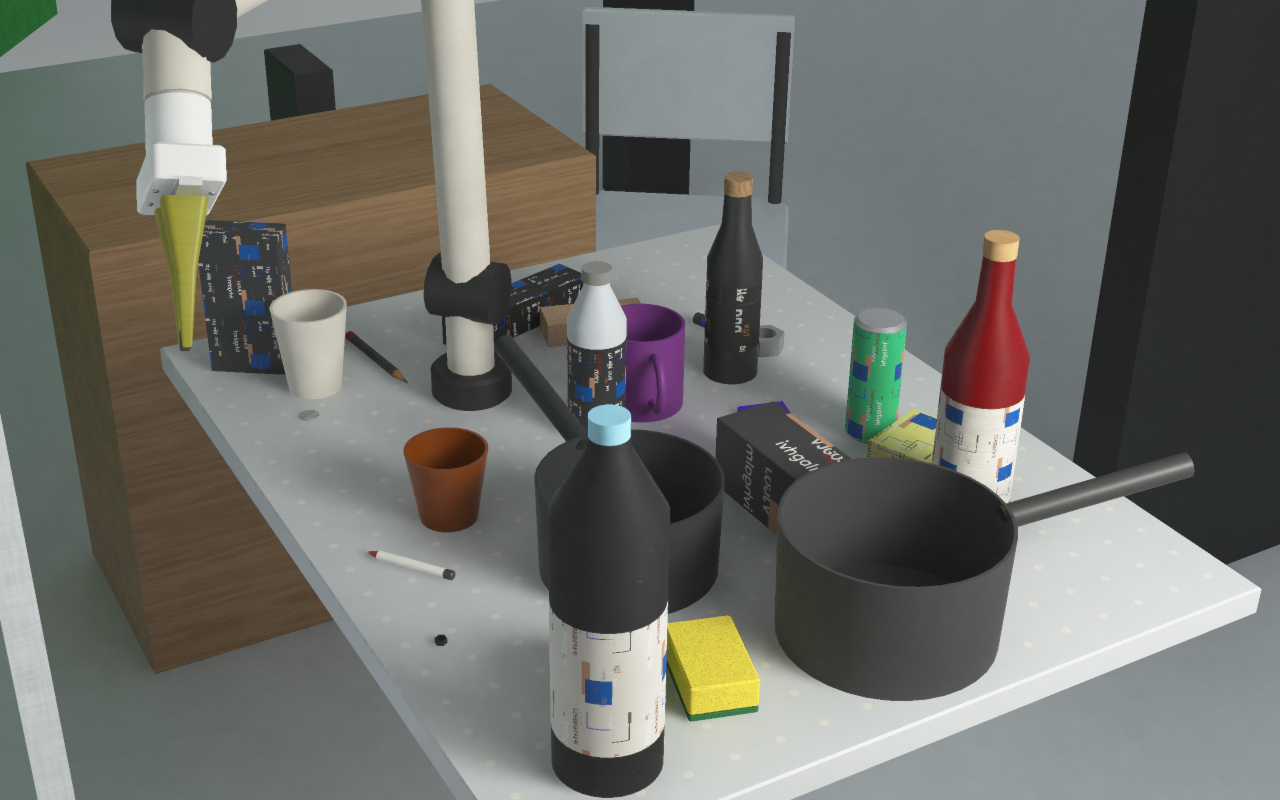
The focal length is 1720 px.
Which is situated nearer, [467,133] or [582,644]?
[582,644]

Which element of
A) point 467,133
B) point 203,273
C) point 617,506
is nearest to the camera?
point 617,506

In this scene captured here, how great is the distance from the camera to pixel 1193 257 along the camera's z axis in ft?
9.181

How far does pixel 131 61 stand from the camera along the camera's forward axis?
572.3 cm

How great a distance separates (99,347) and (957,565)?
1.579 metres

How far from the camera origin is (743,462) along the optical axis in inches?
64.82

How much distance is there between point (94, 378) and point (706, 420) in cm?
132.6

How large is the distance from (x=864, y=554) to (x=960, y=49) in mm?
4666

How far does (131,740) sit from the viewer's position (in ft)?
9.109

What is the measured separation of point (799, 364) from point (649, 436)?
0.369 m

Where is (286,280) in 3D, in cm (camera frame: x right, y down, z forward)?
(-38.1, -12.9, 185.8)

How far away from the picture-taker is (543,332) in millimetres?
1974

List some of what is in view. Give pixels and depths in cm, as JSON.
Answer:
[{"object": "can", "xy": [875, 372], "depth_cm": 173.3}, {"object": "bottle", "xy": [596, 345], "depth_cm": 170.9}]

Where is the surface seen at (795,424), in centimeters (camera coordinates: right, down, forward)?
(15.0, 2.4, 165.9)

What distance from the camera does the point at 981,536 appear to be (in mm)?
1509

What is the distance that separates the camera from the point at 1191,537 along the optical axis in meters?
3.146

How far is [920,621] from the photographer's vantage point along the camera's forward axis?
1376 millimetres

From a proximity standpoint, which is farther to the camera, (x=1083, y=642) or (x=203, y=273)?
(x=203, y=273)
